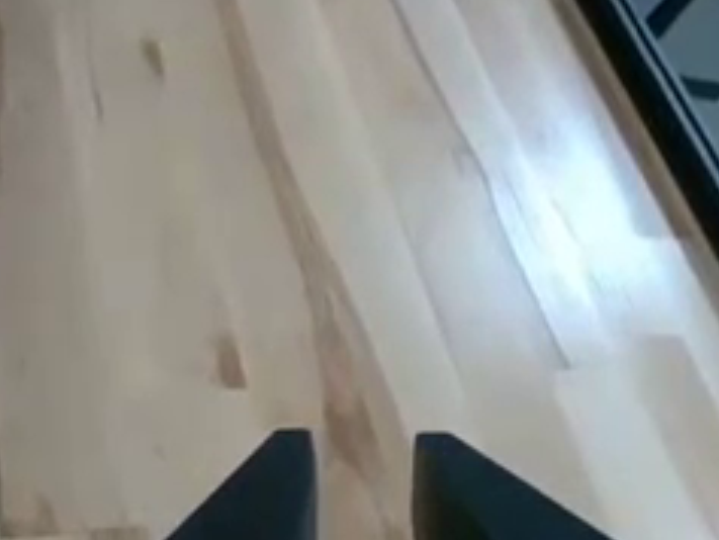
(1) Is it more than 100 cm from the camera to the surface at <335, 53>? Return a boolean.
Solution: false
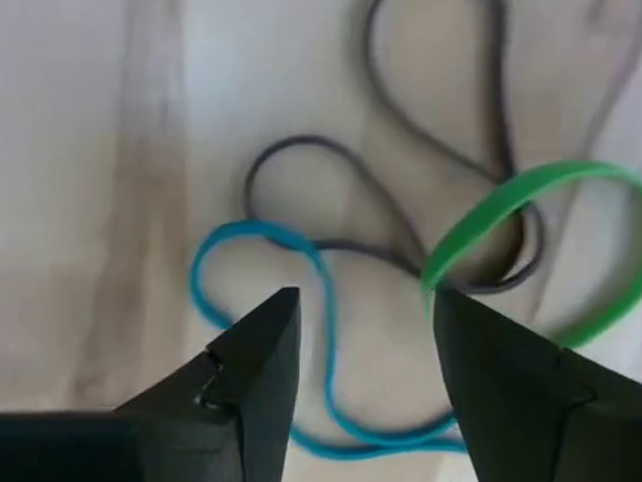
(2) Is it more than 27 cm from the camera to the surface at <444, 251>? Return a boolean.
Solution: false
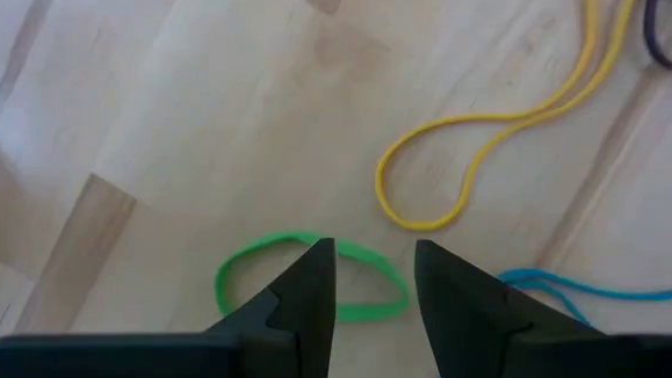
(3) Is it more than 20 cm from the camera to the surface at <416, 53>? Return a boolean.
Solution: false
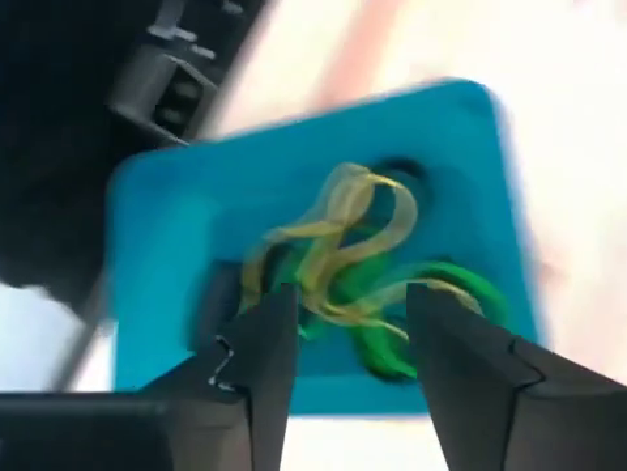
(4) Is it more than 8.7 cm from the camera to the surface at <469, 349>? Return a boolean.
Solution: false
